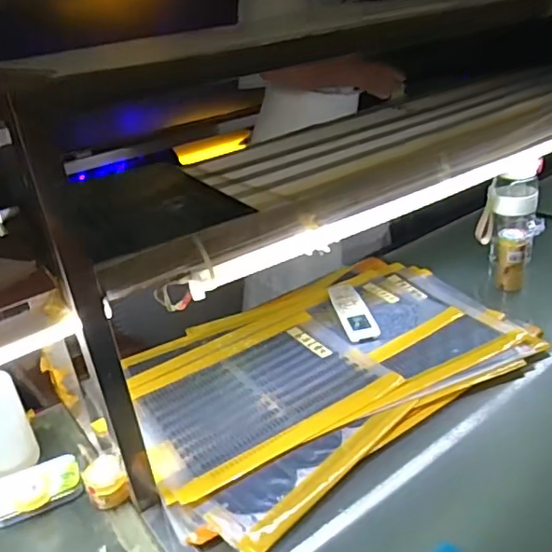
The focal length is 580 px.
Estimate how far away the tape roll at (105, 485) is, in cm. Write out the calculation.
Edges: (96, 457), (117, 507)
Real span: about 6.9 cm
Apparent span = sqrt((117 - 96)^2 + (507 - 457)^2) = 54 px
Distance from the camera = focal length * real span / apparent span = 580 * 6.9 / 54 = 74.1 cm
